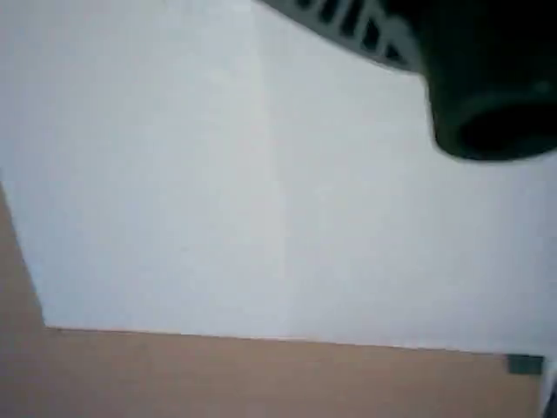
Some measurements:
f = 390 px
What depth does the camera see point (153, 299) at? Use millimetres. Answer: ~243 mm
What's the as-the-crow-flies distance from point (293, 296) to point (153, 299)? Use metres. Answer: ~0.087 m
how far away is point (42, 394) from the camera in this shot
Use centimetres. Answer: ~22.9 cm
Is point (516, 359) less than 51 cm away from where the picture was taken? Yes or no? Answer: yes
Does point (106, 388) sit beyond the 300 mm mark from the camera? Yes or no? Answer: no
